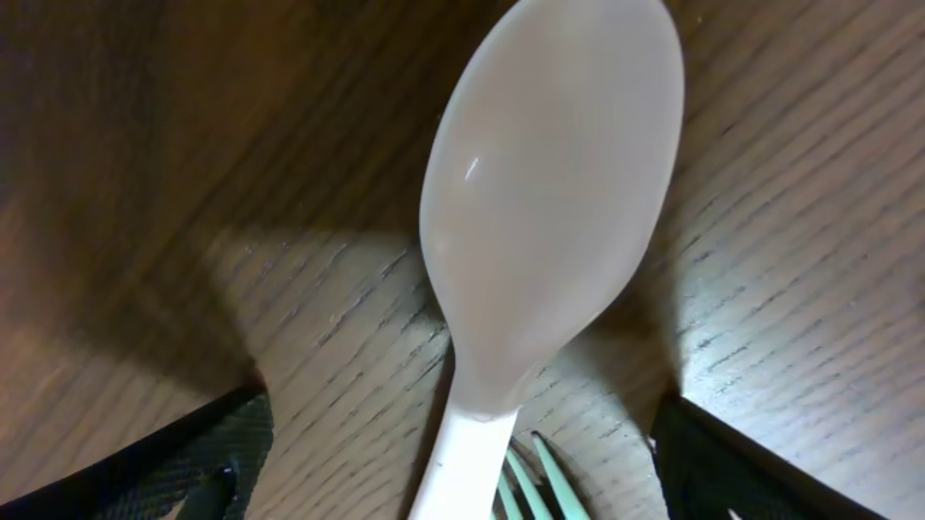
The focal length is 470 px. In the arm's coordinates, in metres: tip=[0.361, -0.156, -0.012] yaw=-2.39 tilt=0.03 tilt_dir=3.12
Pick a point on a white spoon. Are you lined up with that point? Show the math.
White spoon: at (554, 152)
Going straight down, the gripper lands at: (457, 429)
Error right in the picture: about 0.013 m
Error up in the picture: about 0.058 m
Picture right, in the arm's axes = (cos(yaw), sin(yaw)) = (cos(-2.39), sin(-2.39)) = (-0.731, -0.683)
Picture up, in the arm's axes = (-sin(yaw), cos(yaw)) = (0.683, -0.731)
Move = error right * picture right + error up * picture up = 0.013 * (-0.731, -0.683) + 0.058 * (0.683, -0.731) = (0.030, -0.051) m
Target = tip + move = (0.361, -0.156) + (0.030, -0.051) = (0.391, -0.207) m
Length of the move = sqrt(0.030^2 + (-0.051)^2) = 0.059 m
Lined up (within 0.02 m)? 0.059 >= 0.02, so no
